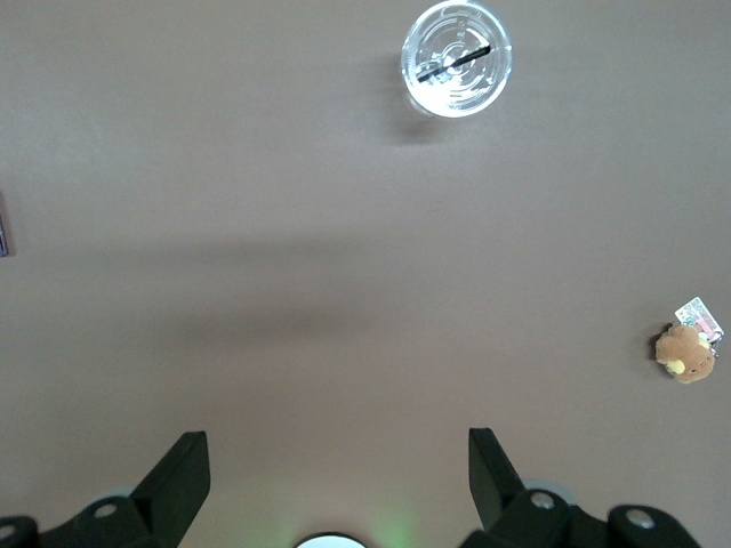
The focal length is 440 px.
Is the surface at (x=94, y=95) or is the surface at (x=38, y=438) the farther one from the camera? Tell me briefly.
The surface at (x=38, y=438), it's more distant.
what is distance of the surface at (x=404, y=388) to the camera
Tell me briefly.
I'd estimate 0.615 m.
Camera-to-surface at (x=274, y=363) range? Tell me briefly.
Around 0.605 m.
